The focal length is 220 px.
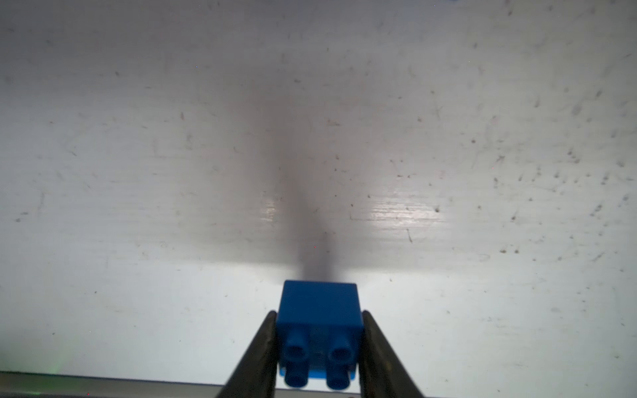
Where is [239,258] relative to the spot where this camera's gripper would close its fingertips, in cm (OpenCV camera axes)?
(-4.2, -1.8, 2.5)

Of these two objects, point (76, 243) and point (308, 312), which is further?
point (76, 243)

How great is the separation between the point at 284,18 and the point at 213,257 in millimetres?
109

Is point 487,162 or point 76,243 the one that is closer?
point 487,162

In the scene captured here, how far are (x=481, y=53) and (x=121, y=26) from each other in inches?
5.43

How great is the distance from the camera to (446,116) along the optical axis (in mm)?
92

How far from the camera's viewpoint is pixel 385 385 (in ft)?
0.20

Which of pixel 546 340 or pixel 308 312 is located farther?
pixel 546 340

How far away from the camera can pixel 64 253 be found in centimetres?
12.2

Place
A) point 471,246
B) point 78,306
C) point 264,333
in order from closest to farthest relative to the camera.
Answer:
point 264,333
point 471,246
point 78,306

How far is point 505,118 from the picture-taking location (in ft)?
0.30

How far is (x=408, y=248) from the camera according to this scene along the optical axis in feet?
0.38

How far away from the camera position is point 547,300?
12.2 centimetres

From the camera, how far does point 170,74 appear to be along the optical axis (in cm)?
9.1

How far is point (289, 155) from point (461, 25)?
8.0 centimetres

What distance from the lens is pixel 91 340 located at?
0.14m

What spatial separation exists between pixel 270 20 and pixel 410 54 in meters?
0.05

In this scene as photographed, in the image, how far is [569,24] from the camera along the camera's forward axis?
0.266 feet

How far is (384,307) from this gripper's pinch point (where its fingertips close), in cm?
5.2

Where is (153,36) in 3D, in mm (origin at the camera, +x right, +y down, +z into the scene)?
(-63, -57, 86)

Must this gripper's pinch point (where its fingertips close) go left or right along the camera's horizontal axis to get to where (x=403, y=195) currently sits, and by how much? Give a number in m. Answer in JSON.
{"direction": "right", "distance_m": 0.041}

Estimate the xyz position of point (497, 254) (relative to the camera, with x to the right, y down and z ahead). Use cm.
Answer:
(9.2, 2.9, 11.4)

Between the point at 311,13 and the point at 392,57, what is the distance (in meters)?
0.03

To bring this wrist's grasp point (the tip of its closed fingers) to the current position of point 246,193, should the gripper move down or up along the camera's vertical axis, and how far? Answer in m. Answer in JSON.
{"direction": "up", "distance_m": 0.051}

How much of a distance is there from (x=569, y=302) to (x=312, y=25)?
18.5cm

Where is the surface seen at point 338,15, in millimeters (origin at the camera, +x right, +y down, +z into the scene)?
(8, -62, 82)

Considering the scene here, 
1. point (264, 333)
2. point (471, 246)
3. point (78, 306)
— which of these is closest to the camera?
point (264, 333)
